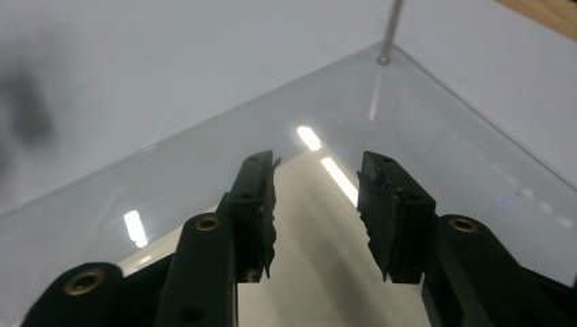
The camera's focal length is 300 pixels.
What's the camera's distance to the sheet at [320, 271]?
Around 13.5cm
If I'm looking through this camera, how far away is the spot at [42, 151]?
Around 18.7cm
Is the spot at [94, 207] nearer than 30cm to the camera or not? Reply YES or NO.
YES
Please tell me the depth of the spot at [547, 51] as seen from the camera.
Around 20.1cm
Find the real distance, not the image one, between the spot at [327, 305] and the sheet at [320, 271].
Around 1.4cm
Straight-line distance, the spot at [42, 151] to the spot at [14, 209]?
Around 3.9cm
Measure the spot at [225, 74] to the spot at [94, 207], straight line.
Around 11.9cm
